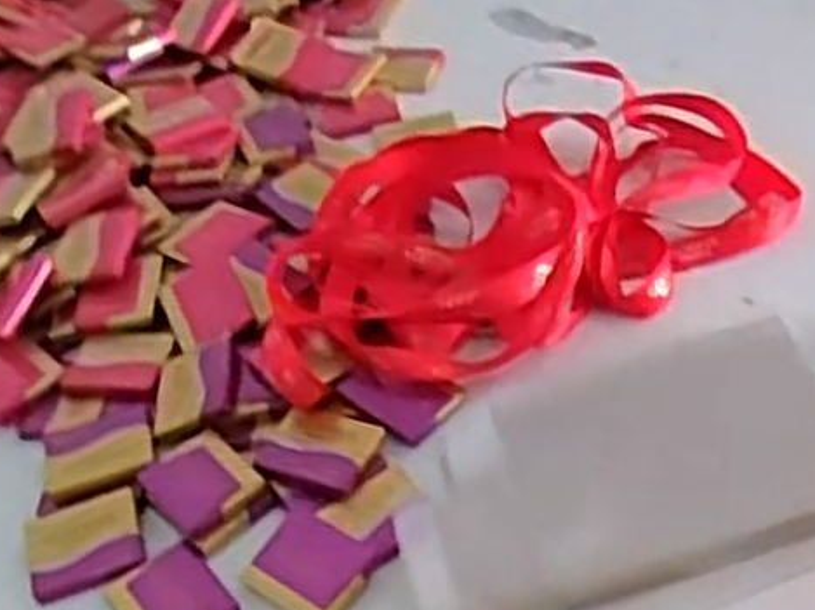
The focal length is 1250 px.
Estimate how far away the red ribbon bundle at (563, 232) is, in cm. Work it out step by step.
Endpoints: (264, 375), (730, 110)
Real span ≈ 22.4 cm
Span in the image = √((730 - 264)² + (375 - 110)²) = 536 px
Depth = focal length · real span / span in the image = 1250 · 22.4 / 536 = 52.2 cm
